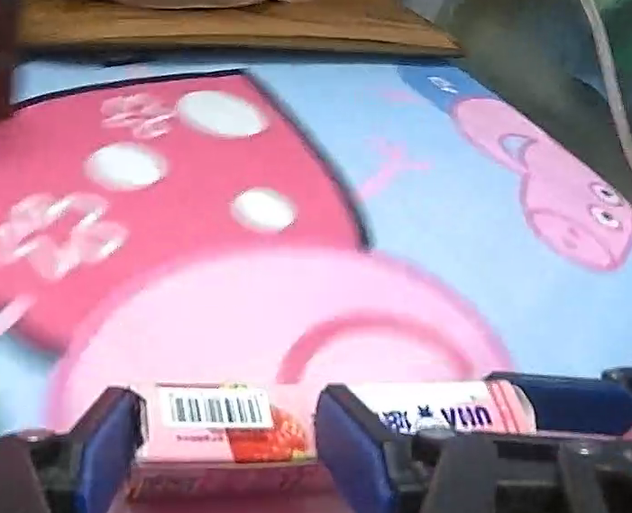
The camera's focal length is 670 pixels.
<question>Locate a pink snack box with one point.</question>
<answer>(220, 435)</answer>
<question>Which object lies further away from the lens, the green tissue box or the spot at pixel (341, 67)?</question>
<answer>There isn't a green tissue box in this view.</answer>
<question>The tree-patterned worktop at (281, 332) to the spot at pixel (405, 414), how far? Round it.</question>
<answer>I don't see any tree-patterned worktop in this image.</answer>
